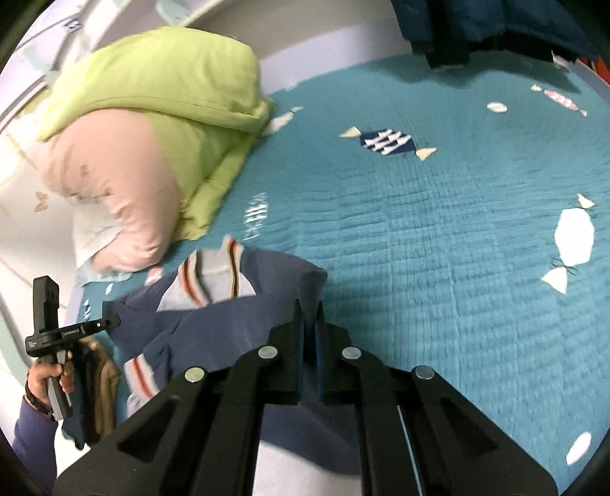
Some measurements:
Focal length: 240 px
Operator: The lime green duvet at [168, 88] — depth in centimeters?
Robot: ~28.6 cm.
Operator: What's the range from the camera to the point at [293, 362] in centimeters?
Robot: ~7.7 cm.
Operator: Compute the depth of the point at [274, 119] in camera coordinates. In centimeters, please.
Robot: ~54.5 cm.
Operator: Tell me which of the point at [139, 241] and the point at [285, 149] sits nearer to the lens.
Robot: The point at [139, 241].
Operator: Work out how far the point at [401, 325] is from the camera's viewpoint. In centimeters, please.
Robot: ~20.6 cm.
Operator: Estimate the distance from the camera to the point at [353, 85]. In centimeters, please.
Robot: ~47.2 cm.
Operator: What is the distance between the lime green duvet at [168, 88] and the point at [353, 85], measured point to point in centimeters?
Robot: ~42.7 cm.
Operator: Quick one: depth of the point at [404, 340] in centimeters?
Robot: ~19.8 cm.
